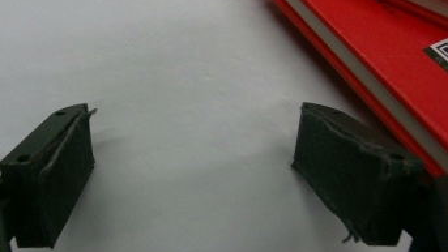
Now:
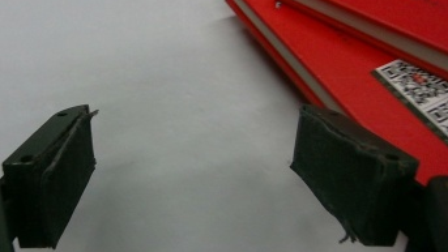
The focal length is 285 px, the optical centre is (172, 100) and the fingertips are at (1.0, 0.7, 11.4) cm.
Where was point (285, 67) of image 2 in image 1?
[319, 44]
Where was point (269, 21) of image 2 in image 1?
out of view
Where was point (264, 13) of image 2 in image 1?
out of view
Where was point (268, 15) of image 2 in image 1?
out of view
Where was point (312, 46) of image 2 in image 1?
[353, 20]
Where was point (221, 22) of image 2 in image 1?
out of view
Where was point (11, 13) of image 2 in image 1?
out of view
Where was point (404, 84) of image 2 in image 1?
out of view
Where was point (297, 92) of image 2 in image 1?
[330, 72]
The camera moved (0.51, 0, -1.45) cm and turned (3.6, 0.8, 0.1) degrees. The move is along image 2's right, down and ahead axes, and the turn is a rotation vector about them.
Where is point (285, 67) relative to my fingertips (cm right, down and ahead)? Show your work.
Same point in image 1: (319, 44)
Lens distortion: small
With the camera's turn undone = (319, 44) rotated by (-3.6, -0.8, -0.1) degrees = (312, 62)
Parallax in x = 312 − 285 = 27 px
Pixels from centre = 312 − 172 = 140 px
Depth = (focal length × move right − pixels from centre × move ahead) / parallax = (285 × 0.51 − 140 × (-1.45)) / 27 = (145.35 − (-203)) / 27 = 348.35 / 27 = 12.9 cm
Right of the camera = (x − centre x) × depth / focal length = (285 − 172) × 12.9 / 285 = 5.1 cm
Down from the camera = (y − centre y) × depth / focal length = (67 − 100) × 12.9 / 285 = -1.5 cm
Offset = (right, down, depth) − fingertips = (5.1, -1.5, 12.9) − (1.0, 0.7, 11.4) = (4.1, -2.2, 1.5) cm
Between the fingers? no
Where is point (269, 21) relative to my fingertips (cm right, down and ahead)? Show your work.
Same point in image 1: out of view, so can't triangulate
Estimated depth ≈ 13.0 cm
Right of the camera = (x − centre x) × depth / focal length = (269 − 172) × 13.0 / 285 = 4.4 cm
Down from the camera = (y − centre y) × depth / focal length = (21 − 100) × 13.0 / 285 = -3.6 cm
Offset = (right, down, depth) − fingertips = (4.4, -3.6, 13.0) − (1.0, 0.7, 11.4) = (3.4, -4.3, 1.6) cm
Between the fingers? no
